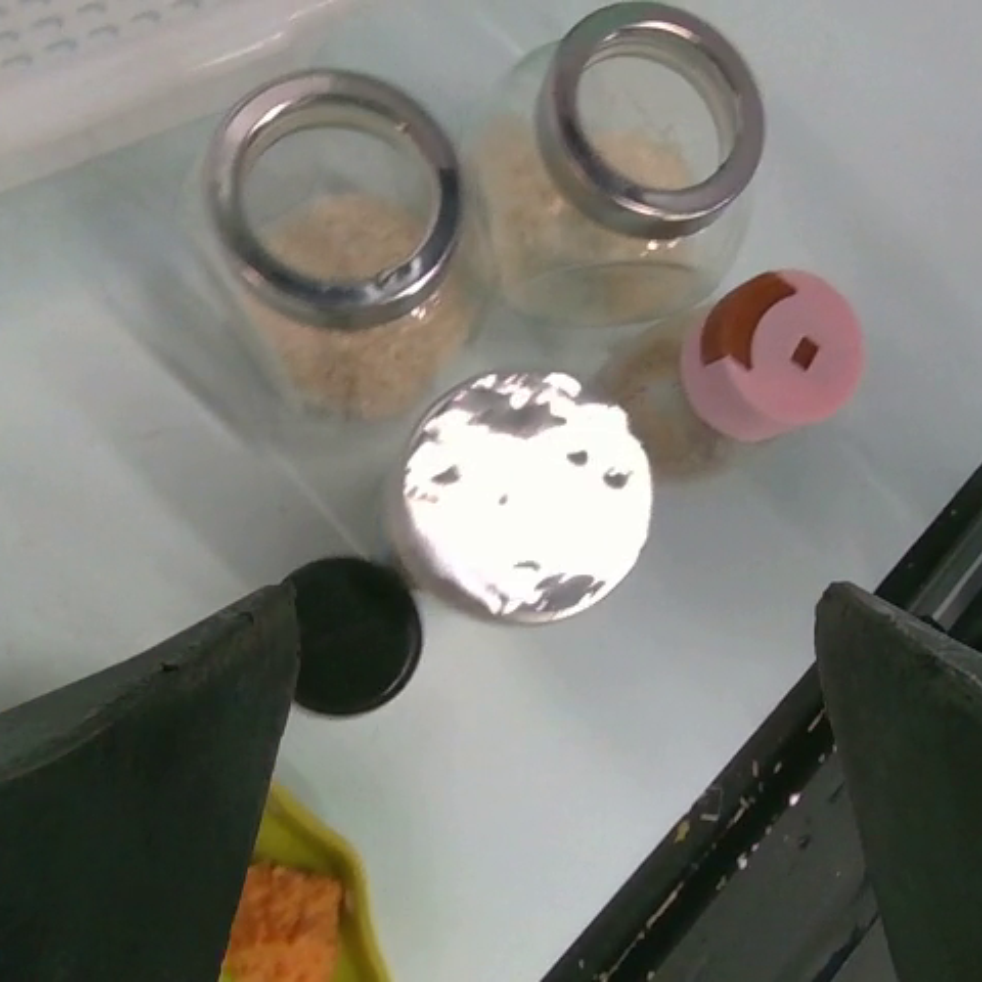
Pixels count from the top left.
Question: With pixel rows counted downward from the top edge, which has the smaller row number, the silver-lidded jar located at (518, 489) or the metal-lidded jar located at (332, 174)?
Answer: the metal-lidded jar

Question: Suppose the bottle located at (741, 369) gets towed away from the metal jar lid located at (314, 101). Which side of the bottle located at (741, 369) is at the front, left or right?
Answer: right

Question: A robot computes the horizontal offset from the bottle located at (741, 369) to the metal-lidded jar located at (332, 174) in image pixels, with x increasing rightward. Is that offset positive or negative?
Answer: negative

